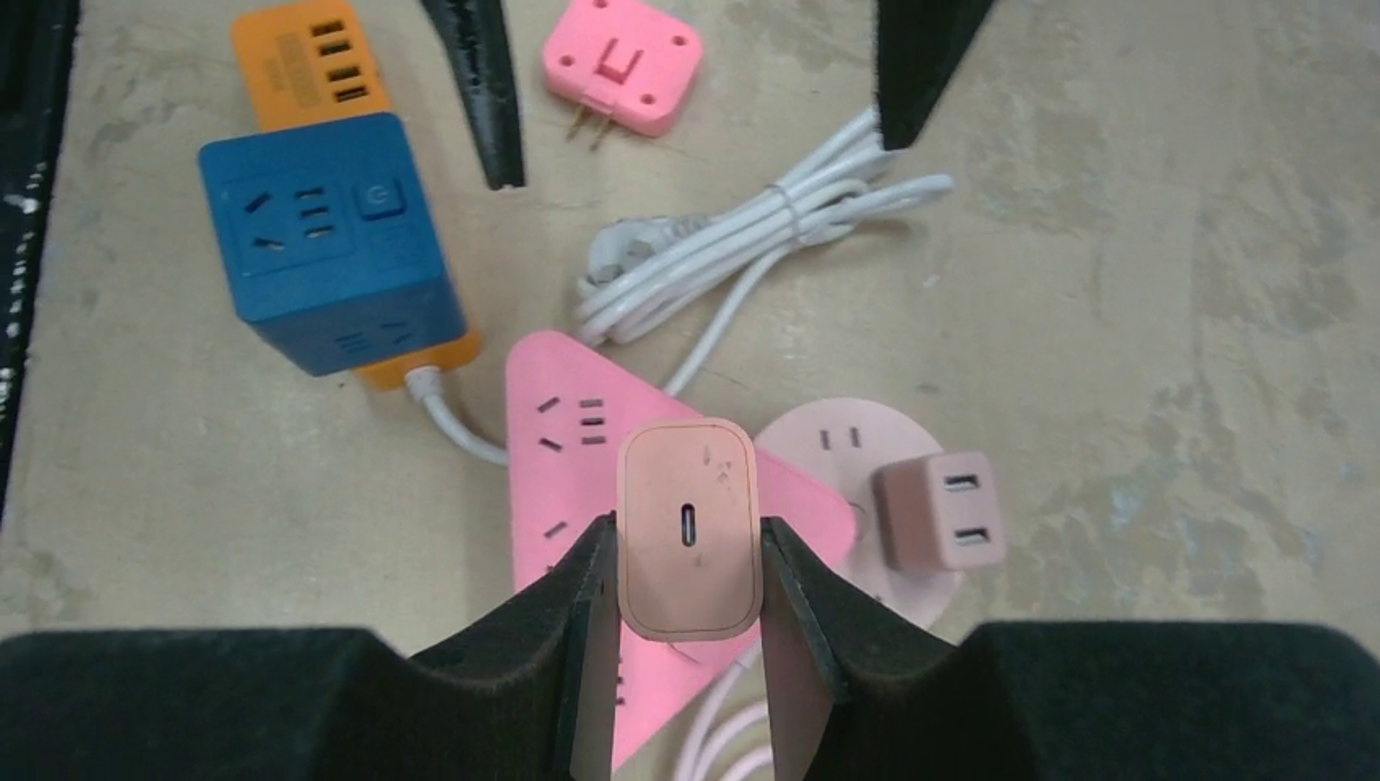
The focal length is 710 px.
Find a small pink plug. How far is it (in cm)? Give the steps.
Location: (620, 56)
Edge pixels: (547, 41), (680, 101)
Size in pixels = √((680 − 547)² + (101 − 41)²) = 146 px
True size ≈ 6.5 cm
Distance = focal length × true size ÷ size in pixels = 710 × 6.5 ÷ 146 = 31.6 cm
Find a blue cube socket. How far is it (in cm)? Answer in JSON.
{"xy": [342, 293], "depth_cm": 20.4}
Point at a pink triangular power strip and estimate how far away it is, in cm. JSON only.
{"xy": [581, 402], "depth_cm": 23.9}
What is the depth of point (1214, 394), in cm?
35.1
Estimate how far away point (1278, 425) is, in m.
0.35
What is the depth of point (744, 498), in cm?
13.7
